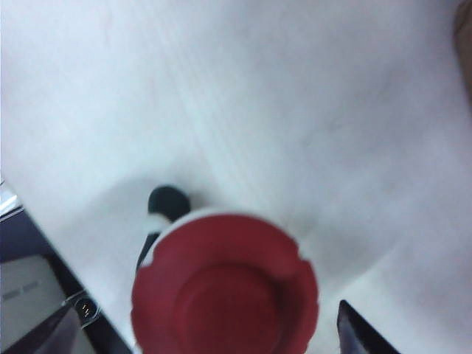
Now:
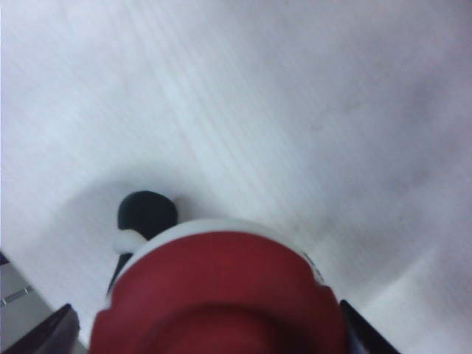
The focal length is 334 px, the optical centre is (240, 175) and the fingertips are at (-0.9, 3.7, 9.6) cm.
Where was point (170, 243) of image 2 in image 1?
[196, 220]
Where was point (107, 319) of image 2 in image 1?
[148, 273]
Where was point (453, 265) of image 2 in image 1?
[412, 261]
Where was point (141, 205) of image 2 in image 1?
[166, 195]
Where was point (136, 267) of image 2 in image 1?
[171, 236]
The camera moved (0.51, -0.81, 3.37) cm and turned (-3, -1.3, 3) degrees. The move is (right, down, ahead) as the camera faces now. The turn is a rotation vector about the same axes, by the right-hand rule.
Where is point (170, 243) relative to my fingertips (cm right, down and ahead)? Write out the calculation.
Match in image 1: (196, 220)
Lens distortion: small
Corrected for the turn = (196, 220) rotated by (3, 1.3, -3) degrees = (206, 204)
Disparity in y = 204 - 243 = -39 px
Pixels from centre = 204 - 175 = 29 px
Depth = (focal length * move down - pixels from centre * move ahead) / disparity = (334 * (-0.81) - 29 * 3.37) / (-39) = (-270.54 - 97.73) / (-39) = -368.27 / (-39) = 9.4 cm
Right of the camera = (x - centre x) * depth / focal length = (170 - 240) * 9.4 / 334 = -2.0 cm
Down from the camera = (y - centre y) * depth / focal length = (243 - 175) * 9.4 / 334 = 1.9 cm
Offset = (right, down, depth) - fingertips = (-2.0, 1.9, 9.4) - (-0.9, 3.7, 9.6) = (-1.1, -1.8, -0.2) cm
Is that point where the fingertips would close? maybe
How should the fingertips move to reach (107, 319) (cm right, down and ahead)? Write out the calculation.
Match in image 1: (148, 273)
Lens distortion: small
Corrected for the turn = (148, 273) rotated by (3, 1.3, -3) degrees = (162, 258)
Disparity in y = 258 - 319 = -61 px
Pixels from centre = 258 - 175 = 83 px
Depth = (focal length * move down - pixels from centre * move ahead) / disparity = (334 * (-0.81) - 83 * 3.37) / (-61) = (-270.54 - 279.71) / (-61) = -550.25 / (-61) = 9.0 cm
Right of the camera = (x - centre x) * depth / focal length = (107 - 240) * 9.0 / 334 = -3.6 cm
Down from the camera = (y - centre y) * depth / focal length = (319 - 175) * 9.0 / 334 = 3.9 cm
Offset = (right, down, depth) - fingertips = (-3.6, 3.9, 9.0) - (-0.9, 3.7, 9.6) = (-2.7, 0.2, -0.6) cm
Is that point where the fingertips would close? maybe
